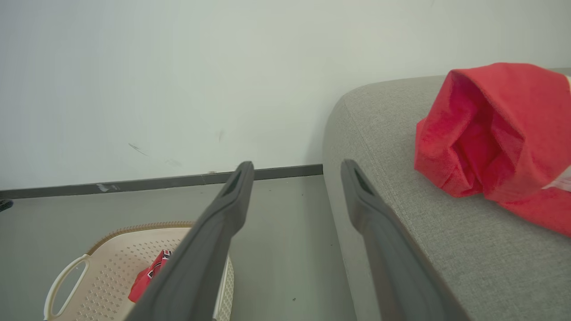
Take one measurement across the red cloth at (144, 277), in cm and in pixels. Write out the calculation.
True size: about 11.9 cm
Opposite edges: (129, 299), (165, 250)
Apparent size = sqrt((165 - 129)^2 + (299 - 250)^2) = 61 px
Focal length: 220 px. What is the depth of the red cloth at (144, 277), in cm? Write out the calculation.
Depth = focal length * true size / apparent size = 220 * 11.9 / 61 = 42.9 cm
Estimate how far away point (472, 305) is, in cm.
16.0
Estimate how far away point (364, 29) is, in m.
0.442
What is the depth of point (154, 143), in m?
0.624
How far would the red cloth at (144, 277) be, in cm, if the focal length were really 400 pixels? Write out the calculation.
Depth = focal length * true size / apparent size = 400 * 11.9 / 61 = 78.0 cm
